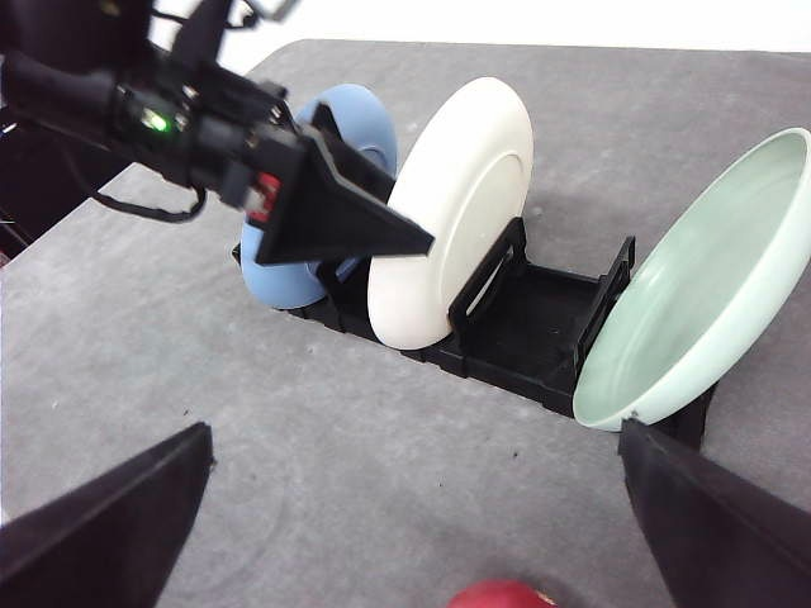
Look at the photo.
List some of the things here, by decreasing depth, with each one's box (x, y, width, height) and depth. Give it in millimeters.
- blue plate: [241, 84, 156, 225], 449 mm
- white plate: [574, 128, 237, 303], 358 mm
- white plate: [367, 77, 166, 273], 344 mm

